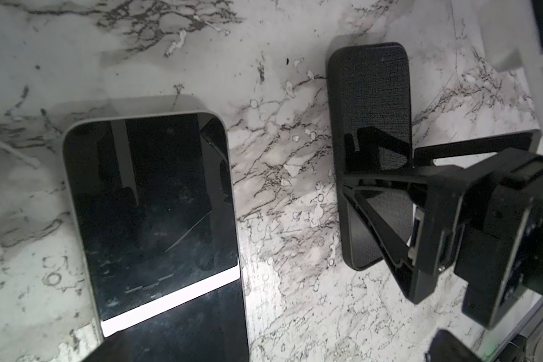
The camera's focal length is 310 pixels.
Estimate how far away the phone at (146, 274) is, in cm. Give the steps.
Real size ≈ 7.0 cm
Opposite edges: (90, 281), (238, 263)
Size in pixels = √((238 - 90)² + (281 - 263)²) = 149 px
Depth = focal length · real size / size in pixels = 310 · 7.0 / 149 = 14.6 cm
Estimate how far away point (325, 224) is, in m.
0.217
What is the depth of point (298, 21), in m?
0.187
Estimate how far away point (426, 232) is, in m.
0.138
